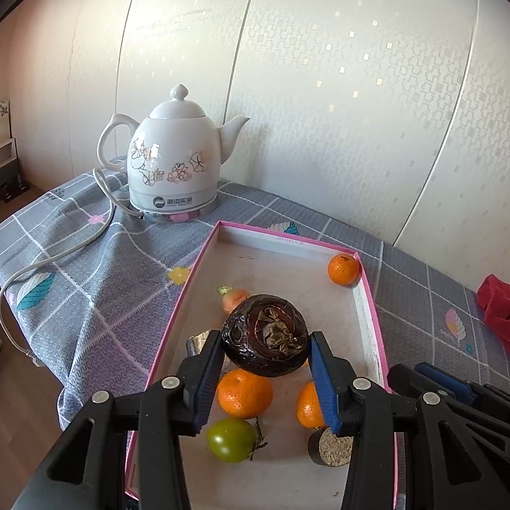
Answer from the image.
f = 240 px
1. If the gripper ignored the item closer to the image's top edge, which of the dark brown wrinkled fruit near [263, 333] or the white floral kettle near [178, 152] would it pick?
The dark brown wrinkled fruit
2. Suppose the white floral kettle near [178, 152] is moved to where the dark brown wrinkled fruit near [263, 333] now sits. Which way does it go in the image, left or right?
Right
3. When the dark brown wrinkled fruit near [263, 333] is pulled away from the white floral kettle near [178, 152], which side of the dark brown wrinkled fruit near [263, 333] goes first, left or right?
Right
4. If y coordinates were measured upward from the bottom edge of the photo, which of the dark brown wrinkled fruit near [263, 333] or the white floral kettle near [178, 152] would have the larger y?
The white floral kettle
